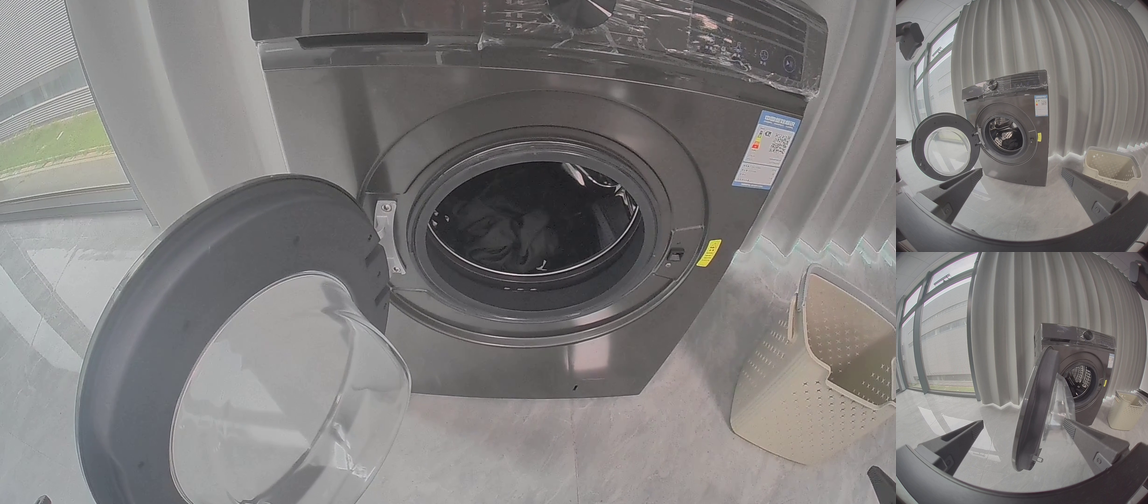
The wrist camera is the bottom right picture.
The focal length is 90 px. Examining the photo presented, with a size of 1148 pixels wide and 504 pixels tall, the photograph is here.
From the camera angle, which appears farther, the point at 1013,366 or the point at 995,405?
the point at 995,405

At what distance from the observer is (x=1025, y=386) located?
1.002 m

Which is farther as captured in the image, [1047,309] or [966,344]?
[966,344]

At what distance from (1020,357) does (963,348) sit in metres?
0.822

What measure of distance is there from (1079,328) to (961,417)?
133.9 centimetres

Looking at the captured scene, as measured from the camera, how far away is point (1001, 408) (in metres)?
1.004

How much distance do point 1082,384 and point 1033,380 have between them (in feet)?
3.011

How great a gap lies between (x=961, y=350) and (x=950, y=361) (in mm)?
322

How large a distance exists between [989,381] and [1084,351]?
95.1cm

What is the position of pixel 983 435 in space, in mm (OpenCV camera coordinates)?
(-341, 513, 631)

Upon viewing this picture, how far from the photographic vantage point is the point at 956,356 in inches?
41.58

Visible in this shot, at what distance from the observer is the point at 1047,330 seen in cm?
41.6

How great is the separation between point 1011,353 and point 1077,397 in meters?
0.733

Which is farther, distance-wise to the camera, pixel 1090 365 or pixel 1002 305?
pixel 1002 305

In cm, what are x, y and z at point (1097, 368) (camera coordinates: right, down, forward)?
(53.2, -6.6, 47.2)

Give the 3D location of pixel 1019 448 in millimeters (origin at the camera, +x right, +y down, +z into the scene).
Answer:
(-4, 118, 116)

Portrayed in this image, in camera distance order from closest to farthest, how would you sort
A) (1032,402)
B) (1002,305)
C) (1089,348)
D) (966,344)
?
(1032,402) < (1089,348) < (1002,305) < (966,344)

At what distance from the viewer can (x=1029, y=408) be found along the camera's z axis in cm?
12.8

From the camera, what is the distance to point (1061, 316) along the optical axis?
771mm

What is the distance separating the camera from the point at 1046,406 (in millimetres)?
142

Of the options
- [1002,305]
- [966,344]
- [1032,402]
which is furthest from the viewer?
[966,344]

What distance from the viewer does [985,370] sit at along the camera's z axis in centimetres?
91.1

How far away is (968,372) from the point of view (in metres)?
1.136
